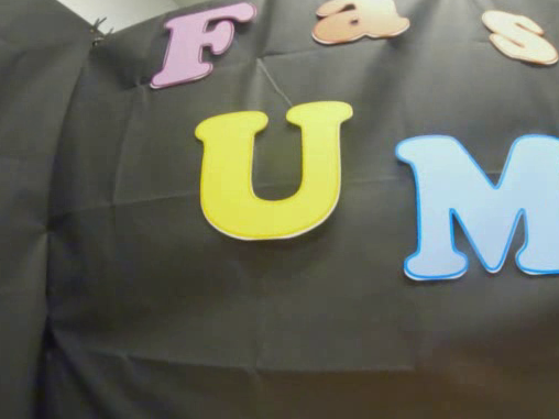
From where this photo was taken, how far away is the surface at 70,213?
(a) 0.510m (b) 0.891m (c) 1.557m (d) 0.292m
b

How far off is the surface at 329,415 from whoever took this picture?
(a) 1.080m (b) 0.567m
b

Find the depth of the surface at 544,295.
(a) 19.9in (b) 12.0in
a

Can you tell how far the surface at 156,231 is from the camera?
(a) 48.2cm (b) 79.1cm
b

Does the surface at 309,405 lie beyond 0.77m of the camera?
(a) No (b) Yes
a

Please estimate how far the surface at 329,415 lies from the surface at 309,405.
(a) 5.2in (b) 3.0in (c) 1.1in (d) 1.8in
d

